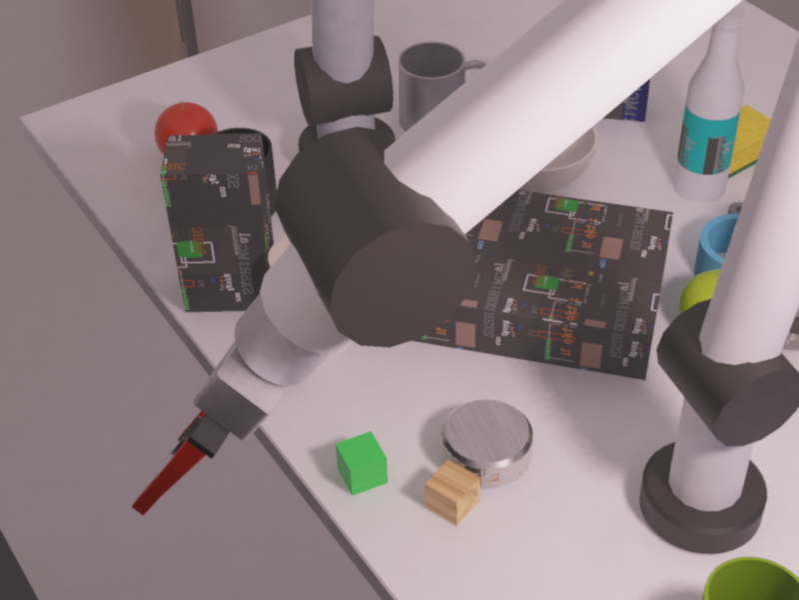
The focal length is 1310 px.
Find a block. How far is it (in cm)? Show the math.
Location: (362, 463)
Edges: (352, 437), (371, 488)
Apparent span = √((371 - 352)² + (488 - 437)²) = 54 px
Real span ≈ 5.0 cm
Distance from the camera = focal length · real span / apparent span = 1310 · 5.0 / 54 = 121.3 cm
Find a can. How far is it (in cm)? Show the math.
Location: (488, 441)
Edges: (441, 443), (532, 443)
Apparent span = 532 - 441 = 91 px
Real span ≈ 8.3 cm
Distance from the camera = focal length · real span / apparent span = 1310 · 8.3 / 91 = 119.5 cm
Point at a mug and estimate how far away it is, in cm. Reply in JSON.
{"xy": [425, 89], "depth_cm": 155.3}
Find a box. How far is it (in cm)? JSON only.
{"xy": [218, 218], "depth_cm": 129.7}
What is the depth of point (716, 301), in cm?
100.9
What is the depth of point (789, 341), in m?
1.31
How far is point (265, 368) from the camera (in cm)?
75.7
